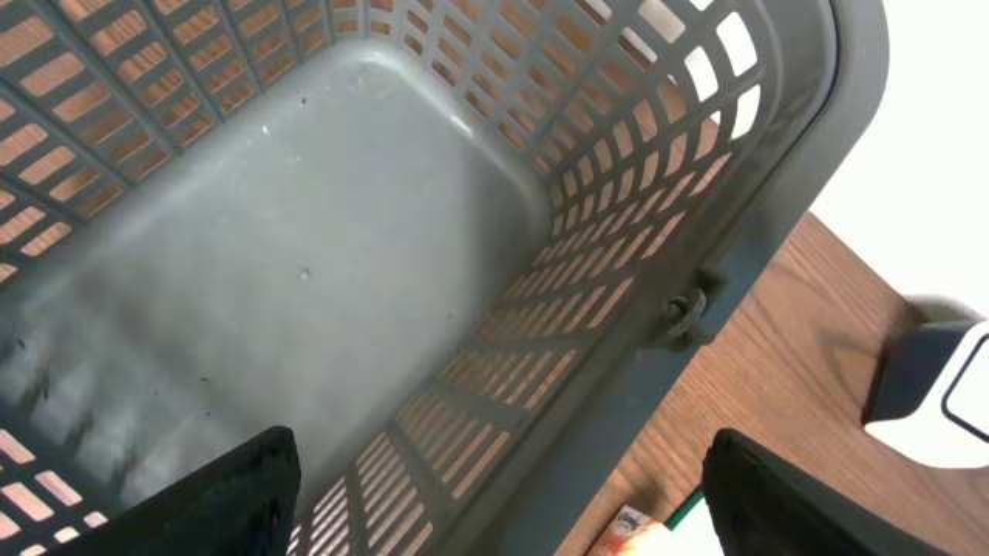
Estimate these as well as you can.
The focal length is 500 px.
Operator: Euclidean distance, fingertips → the grey basket at column 492, row 186? Roughly is fine.
Robot: 13 in
